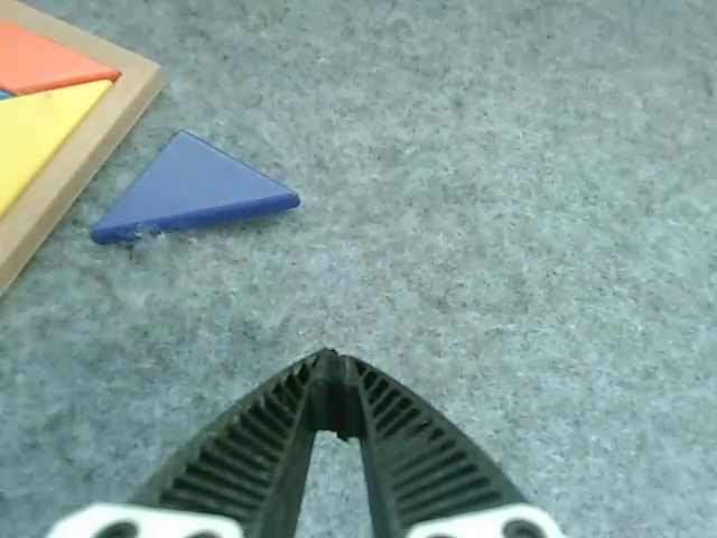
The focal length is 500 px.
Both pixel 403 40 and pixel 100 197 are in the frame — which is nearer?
pixel 100 197

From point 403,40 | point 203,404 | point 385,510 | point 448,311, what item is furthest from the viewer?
point 403,40

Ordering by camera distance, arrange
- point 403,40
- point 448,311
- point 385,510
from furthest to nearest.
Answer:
point 403,40 → point 448,311 → point 385,510

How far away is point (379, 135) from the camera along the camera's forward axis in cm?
19.6

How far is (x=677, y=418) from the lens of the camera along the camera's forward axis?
17.1 cm

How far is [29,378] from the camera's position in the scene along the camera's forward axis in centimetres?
14.6

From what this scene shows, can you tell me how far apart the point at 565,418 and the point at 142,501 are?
0.133 metres

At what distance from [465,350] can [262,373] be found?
0.219ft

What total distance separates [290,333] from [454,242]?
67 mm

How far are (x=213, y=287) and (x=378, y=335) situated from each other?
56 millimetres

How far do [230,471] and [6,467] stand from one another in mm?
94

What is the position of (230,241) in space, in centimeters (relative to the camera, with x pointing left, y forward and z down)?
(4.7, 17.0, -0.9)

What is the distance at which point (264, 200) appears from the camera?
171 millimetres

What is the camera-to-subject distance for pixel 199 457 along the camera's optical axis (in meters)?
0.087

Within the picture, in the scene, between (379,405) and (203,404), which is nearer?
(379,405)

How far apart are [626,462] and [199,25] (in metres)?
0.223

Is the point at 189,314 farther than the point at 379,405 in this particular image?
Yes

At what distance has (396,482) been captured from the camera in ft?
0.276

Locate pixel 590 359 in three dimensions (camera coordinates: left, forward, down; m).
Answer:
(-0.076, 0.174, 0.031)

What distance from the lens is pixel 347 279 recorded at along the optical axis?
17.2cm

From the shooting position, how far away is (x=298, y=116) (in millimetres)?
193

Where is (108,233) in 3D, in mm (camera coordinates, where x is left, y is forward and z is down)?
(84, 162, -11)

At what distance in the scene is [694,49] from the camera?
9.45 inches
